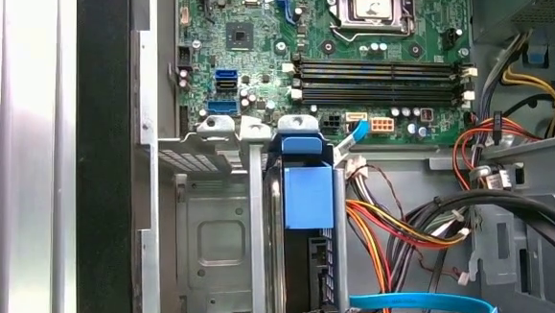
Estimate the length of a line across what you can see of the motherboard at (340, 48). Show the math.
Actual size ≈ 24.7 cm
Endpoints: (177, 48), (468, 48)
Apparent size = 468 − 177 = 291 px
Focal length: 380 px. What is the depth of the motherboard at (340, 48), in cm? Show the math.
Depth = focal length × actual size ÷ apparent size = 380 × 24.7 ÷ 291 = 32.3 cm
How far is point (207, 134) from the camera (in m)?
0.161
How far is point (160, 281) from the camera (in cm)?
14.6
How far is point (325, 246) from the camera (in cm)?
16.8
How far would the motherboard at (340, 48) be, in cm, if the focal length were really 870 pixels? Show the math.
Depth = focal length × actual size ÷ apparent size = 870 × 24.7 ÷ 291 = 73.8 cm
